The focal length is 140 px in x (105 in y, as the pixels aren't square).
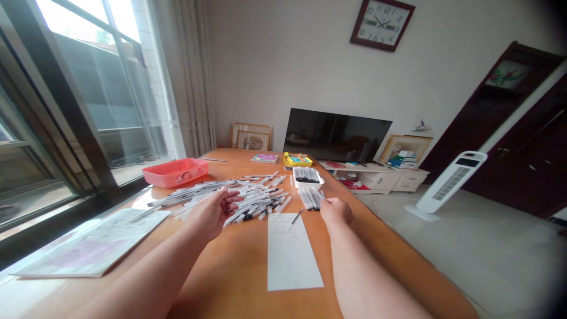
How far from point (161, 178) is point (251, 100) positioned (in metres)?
1.569

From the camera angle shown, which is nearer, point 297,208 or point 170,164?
point 297,208

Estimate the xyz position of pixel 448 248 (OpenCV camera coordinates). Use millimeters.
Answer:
(2074, 1428, 1800)

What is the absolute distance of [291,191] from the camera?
585 millimetres

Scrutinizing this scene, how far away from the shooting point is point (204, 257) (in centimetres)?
29.4

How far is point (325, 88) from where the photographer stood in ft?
5.233

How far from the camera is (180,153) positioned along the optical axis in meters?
1.156

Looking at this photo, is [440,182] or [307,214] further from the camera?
[440,182]

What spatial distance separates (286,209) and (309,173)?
11.61 inches

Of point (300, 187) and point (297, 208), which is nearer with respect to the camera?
point (297, 208)

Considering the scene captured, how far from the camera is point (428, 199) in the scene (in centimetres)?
171.4

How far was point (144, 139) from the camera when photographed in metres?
1.169

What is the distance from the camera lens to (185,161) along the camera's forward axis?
673mm

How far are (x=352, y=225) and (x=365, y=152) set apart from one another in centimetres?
280.9

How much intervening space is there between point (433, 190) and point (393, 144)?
102.6cm

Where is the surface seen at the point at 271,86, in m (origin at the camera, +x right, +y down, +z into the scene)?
(-0.148, -1.128, 1.563)

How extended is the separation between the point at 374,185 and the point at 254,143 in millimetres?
1849

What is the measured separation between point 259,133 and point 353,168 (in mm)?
1386

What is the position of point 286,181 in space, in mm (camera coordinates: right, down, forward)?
(7, 114, 679)

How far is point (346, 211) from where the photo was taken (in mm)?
379

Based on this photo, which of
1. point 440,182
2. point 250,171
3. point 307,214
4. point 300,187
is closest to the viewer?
point 307,214

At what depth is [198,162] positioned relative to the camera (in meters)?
0.695

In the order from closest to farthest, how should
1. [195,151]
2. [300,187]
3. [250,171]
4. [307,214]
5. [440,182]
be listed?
[307,214] < [300,187] < [250,171] < [195,151] < [440,182]
